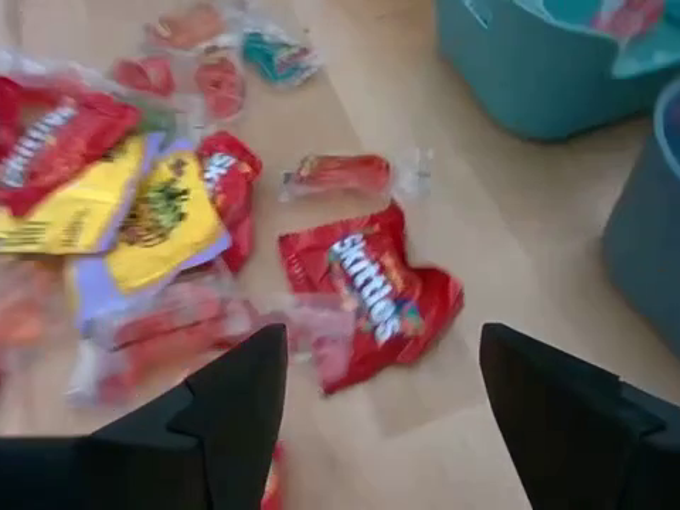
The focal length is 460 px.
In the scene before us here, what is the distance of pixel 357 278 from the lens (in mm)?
204

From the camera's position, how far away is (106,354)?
19.7cm

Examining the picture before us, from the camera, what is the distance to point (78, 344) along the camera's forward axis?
0.204m

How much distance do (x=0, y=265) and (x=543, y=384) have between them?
250 mm

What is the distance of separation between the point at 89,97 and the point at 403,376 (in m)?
0.236

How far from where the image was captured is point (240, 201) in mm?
226

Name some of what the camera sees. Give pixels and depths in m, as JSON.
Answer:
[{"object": "red packet", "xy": [369, 289], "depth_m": 0.199}]

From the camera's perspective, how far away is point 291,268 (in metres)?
0.218

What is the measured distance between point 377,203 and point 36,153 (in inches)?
7.43

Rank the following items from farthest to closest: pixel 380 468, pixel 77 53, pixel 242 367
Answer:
pixel 77 53, pixel 380 468, pixel 242 367

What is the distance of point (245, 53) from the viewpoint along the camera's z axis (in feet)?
0.968

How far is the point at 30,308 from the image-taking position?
0.696 feet

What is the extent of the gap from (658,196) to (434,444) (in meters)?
0.124

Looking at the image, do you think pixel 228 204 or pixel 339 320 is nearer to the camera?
pixel 339 320

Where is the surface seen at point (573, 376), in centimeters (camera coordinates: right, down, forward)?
(3.9, 2.0, 7.6)

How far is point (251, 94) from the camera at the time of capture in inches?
11.11

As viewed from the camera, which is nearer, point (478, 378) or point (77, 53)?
point (478, 378)

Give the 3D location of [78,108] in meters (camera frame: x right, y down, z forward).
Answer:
(-0.149, -0.084, 0.260)
